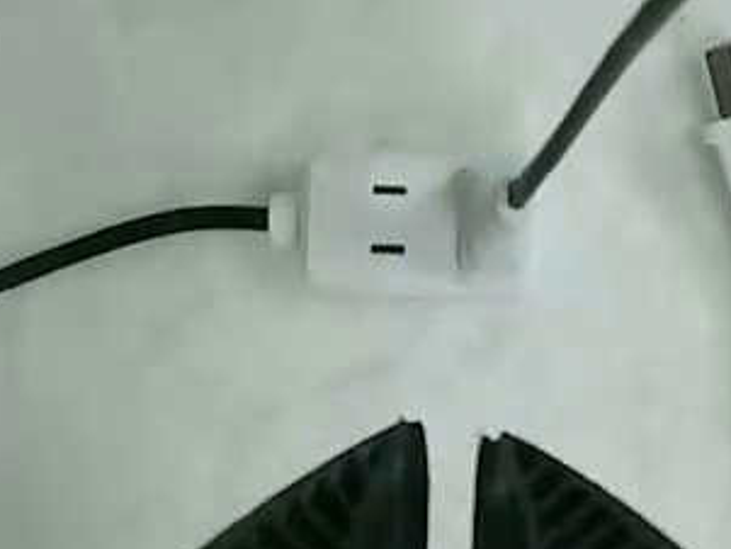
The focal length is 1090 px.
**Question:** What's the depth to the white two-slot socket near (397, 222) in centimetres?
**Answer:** The white two-slot socket near (397, 222) lies at roughly 23.9 centimeters from the camera.

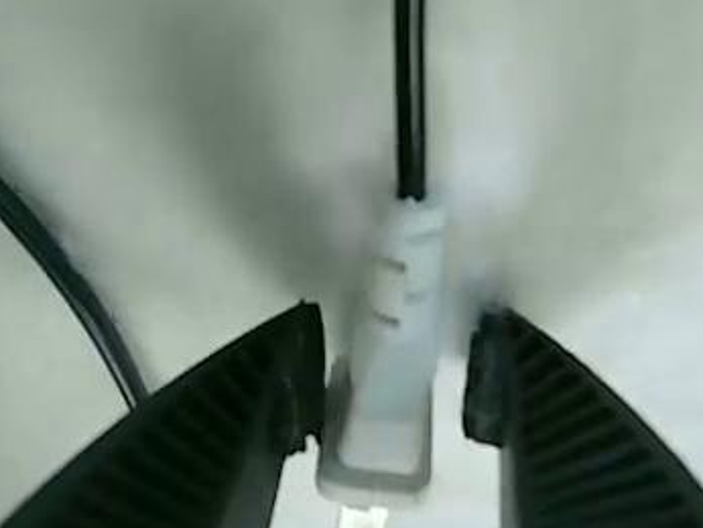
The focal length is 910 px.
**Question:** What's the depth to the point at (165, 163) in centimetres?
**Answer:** The point at (165, 163) lies at roughly 11.3 centimeters from the camera.

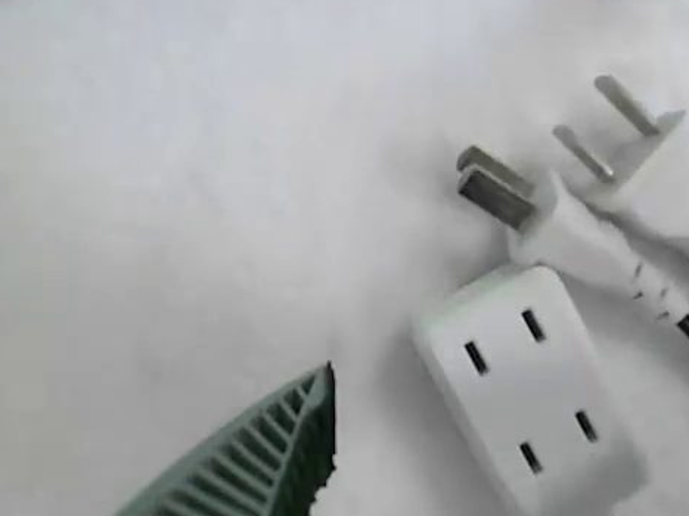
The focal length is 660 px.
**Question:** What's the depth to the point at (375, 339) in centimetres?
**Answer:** The point at (375, 339) lies at roughly 14.6 centimeters from the camera.

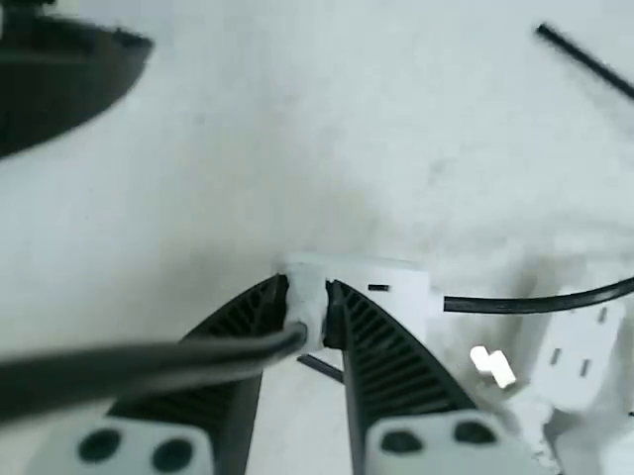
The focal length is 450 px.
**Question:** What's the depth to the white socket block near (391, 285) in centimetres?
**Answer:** The white socket block near (391, 285) lies at roughly 14.3 centimeters from the camera.

